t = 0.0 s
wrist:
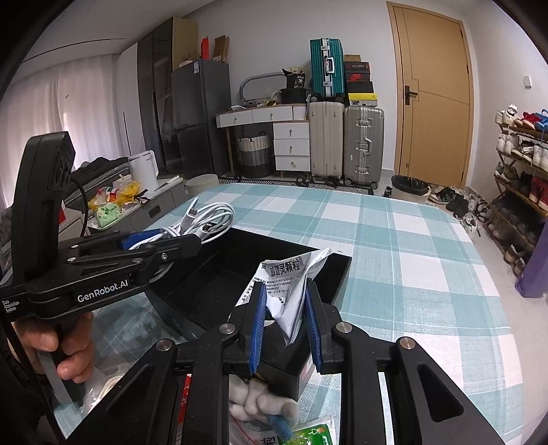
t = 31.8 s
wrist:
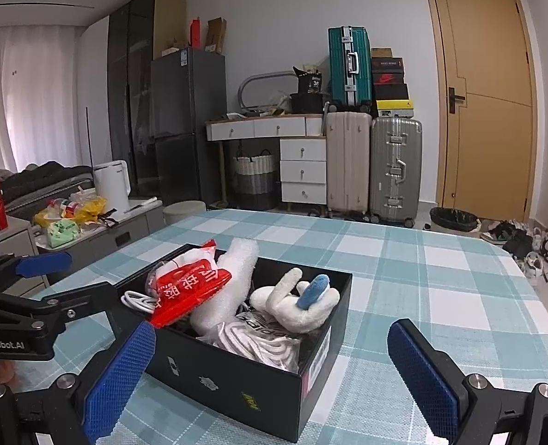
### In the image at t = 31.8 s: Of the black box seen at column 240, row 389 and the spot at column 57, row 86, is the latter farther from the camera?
yes

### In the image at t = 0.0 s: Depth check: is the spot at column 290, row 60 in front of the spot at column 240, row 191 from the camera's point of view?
no

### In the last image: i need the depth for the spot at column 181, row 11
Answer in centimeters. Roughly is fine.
233 cm

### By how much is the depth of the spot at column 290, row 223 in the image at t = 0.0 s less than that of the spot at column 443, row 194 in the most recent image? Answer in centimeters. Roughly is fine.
167 cm

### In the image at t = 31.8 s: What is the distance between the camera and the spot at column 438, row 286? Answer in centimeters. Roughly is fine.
32 cm

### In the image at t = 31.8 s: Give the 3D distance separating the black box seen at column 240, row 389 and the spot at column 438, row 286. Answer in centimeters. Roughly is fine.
30 cm

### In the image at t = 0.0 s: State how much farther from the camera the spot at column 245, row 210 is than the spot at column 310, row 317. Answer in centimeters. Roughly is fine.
37 cm

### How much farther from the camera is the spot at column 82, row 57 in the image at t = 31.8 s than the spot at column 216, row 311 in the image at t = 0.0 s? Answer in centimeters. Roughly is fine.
230 cm

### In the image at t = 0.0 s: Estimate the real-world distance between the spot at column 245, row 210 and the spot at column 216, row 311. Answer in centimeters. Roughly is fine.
27 cm

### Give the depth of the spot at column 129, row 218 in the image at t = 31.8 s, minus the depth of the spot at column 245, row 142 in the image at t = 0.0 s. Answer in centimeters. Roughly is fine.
-89 cm

